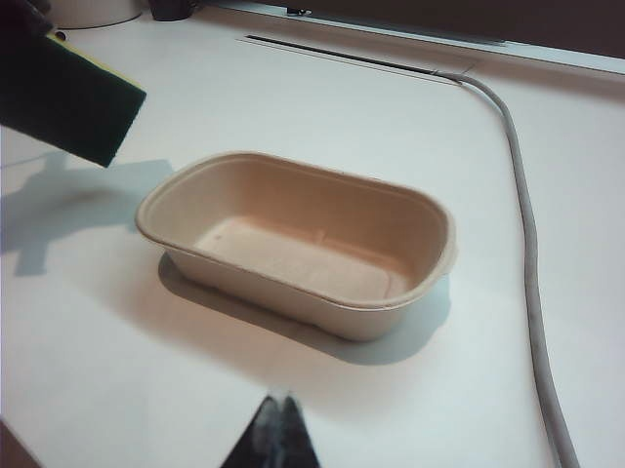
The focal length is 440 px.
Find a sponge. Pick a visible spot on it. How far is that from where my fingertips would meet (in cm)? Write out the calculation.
Where the fingertips would meet: at (280, 412), depth ≈ 11.1 cm
Sponge: at (62, 97), depth ≈ 26.1 cm
Forward = object depth - fingertip depth = 26.1 - 11.1 = 15.0 cm
Right of the fingertips ≈ -14.1 cm
Down from the fingertips ≈ -12.4 cm
Total distance = √(forward² + right² + down²) = √(15.0² + (-14.1)² + (-12.4)²) = 24.0 cm
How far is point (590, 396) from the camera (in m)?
0.22
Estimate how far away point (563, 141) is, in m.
0.41
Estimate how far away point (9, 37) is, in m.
0.23
